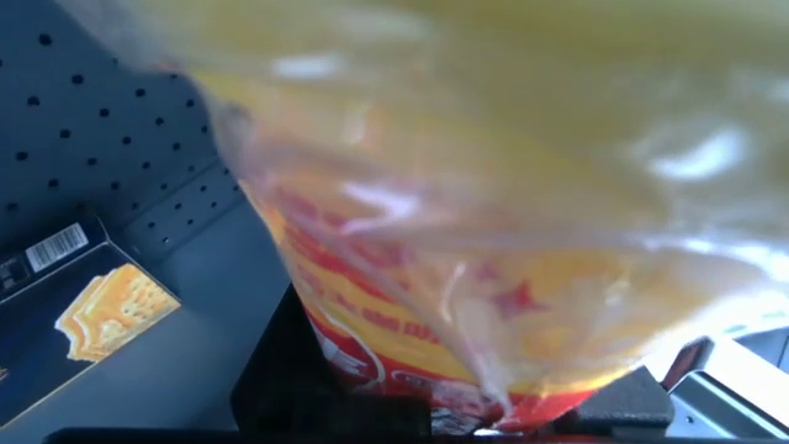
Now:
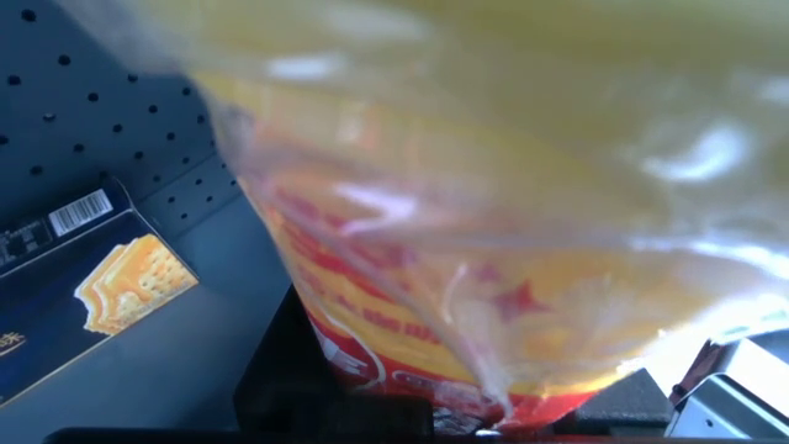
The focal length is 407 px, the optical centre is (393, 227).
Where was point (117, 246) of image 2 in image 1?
[96, 277]
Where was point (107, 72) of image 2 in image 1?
[78, 108]
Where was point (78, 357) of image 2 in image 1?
[63, 385]
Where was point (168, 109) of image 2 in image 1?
[143, 138]
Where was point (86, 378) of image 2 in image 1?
[72, 406]
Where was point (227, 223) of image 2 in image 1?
[209, 245]
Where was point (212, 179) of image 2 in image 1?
[192, 203]
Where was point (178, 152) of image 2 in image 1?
[155, 179]
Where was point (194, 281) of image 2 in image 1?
[176, 305]
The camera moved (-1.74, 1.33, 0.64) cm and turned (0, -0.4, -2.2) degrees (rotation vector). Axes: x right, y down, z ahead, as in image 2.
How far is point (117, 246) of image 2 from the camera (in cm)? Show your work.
Match in image 1: (96, 277)
Lens distortion: small
With the camera's turn undone = (96, 277) rotated by (0, 0.4, 2.2) degrees = (99, 265)
Disparity in y = 265 - 246 = 19 px
Pixels from centre = 265 - 227 = 38 px
Depth = (focal length * move down - pixels from centre * move ahead) / disparity = (407 * 1.33 - 38 * 0.64) / 19 = (541.31 - 24.32) / 19 = 516.99 / 19 = 27.2 cm
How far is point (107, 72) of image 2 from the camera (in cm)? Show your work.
Match in image 1: (78, 108)
Lens distortion: small
With the camera's turn undone = (78, 108) rotated by (0, 0.4, 2.2) degrees = (87, 97)
Disparity in y = 97 - 72 = 25 px
Pixels from centre = 97 - 227 = -130 px
Depth = (focal length * move down - pixels from centre * move ahead) / disparity = (407 * 1.33 - (-130) * 0.64) / 25 = (541.31 - (-83.2)) / 25 = 624.51 / 25 = 25.0 cm
